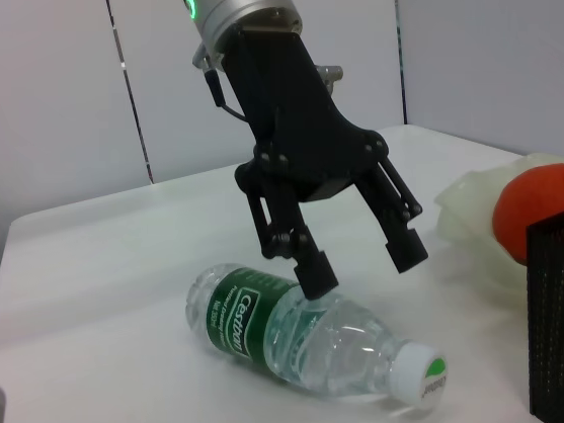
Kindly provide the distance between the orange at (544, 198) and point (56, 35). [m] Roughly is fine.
0.62
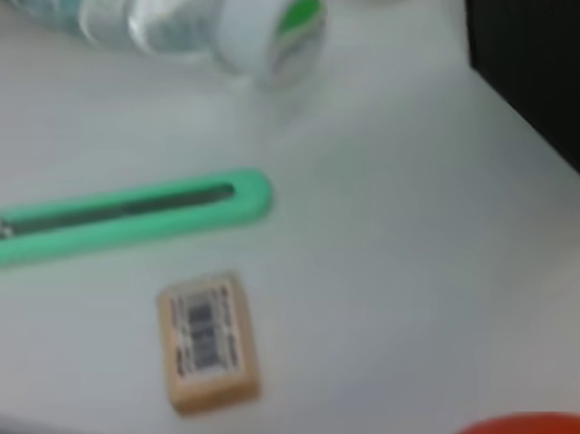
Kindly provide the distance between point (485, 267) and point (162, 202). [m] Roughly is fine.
0.10
